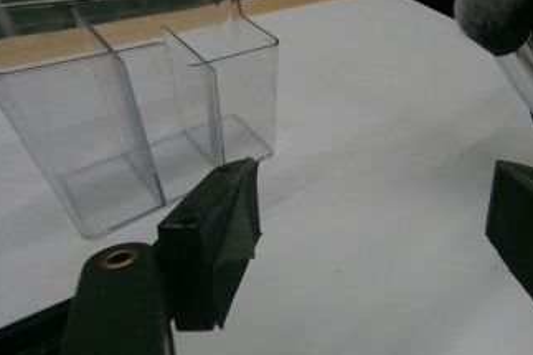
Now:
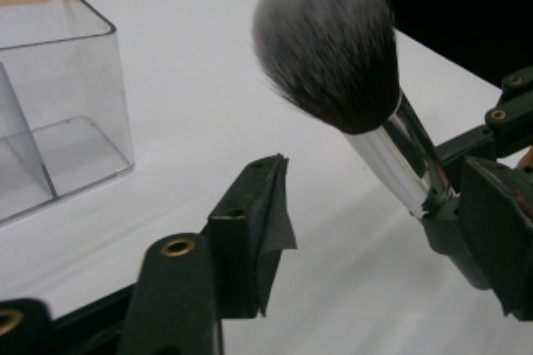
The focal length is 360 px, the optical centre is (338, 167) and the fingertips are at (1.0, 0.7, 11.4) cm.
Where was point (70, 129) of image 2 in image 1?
[225, 124]
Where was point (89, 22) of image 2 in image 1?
[254, 36]
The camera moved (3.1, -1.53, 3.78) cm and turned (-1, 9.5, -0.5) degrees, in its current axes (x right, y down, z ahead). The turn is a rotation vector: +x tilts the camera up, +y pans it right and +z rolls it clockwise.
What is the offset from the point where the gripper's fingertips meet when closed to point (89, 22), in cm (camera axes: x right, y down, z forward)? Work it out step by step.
In image 1: (254, 36)
Lens distortion: small
Without the rotation = (254, 36) rotated by (1, -9.5, 0.5) degrees = (188, 20)
Disparity in x = 188 - 89 = 99 px
Pixels from centre = 188 - 338 = -150 px
Depth = (focal length * move right - pixels from centre * move ahead) / disparity = (360 * 3.1 - (-150) * 3.78) / 99 = (1116 - (-567)) / 99 = 1683 / 99 = 17.0 cm
Right of the camera ≈ -11.9 cm
Down from the camera ≈ -7.0 cm
Offset = (right, down, depth) - fingertips = (-11.9, -7.0, 17.0) - (1.0, 0.7, 11.4) = (-12.9, -7.7, 5.6) cm
Between the fingers? no
